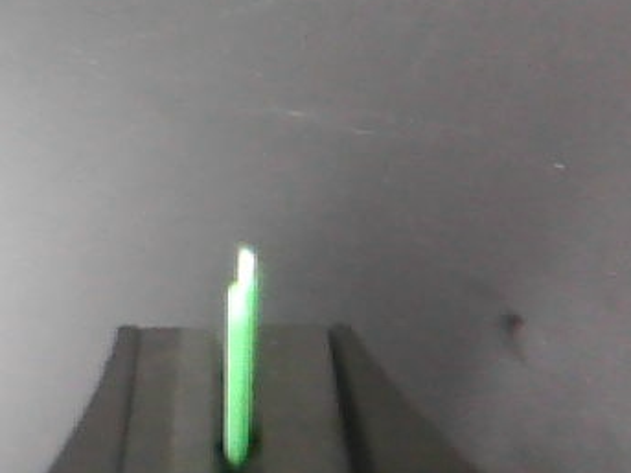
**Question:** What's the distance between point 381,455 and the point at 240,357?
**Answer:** about 22 millimeters

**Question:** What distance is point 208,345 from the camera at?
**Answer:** about 106 millimeters

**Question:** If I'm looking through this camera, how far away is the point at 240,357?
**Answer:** about 100 millimeters

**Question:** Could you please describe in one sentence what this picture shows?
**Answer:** A slim, bright green object with a pale tip is seen at a dark gripper, above a plain grey surface with a few small marks.

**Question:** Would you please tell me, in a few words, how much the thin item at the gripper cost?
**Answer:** Can't tell from the photo.

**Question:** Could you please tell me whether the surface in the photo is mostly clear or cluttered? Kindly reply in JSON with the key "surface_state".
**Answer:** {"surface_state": "mostly clear"}

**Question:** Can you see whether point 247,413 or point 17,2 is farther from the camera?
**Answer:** point 17,2

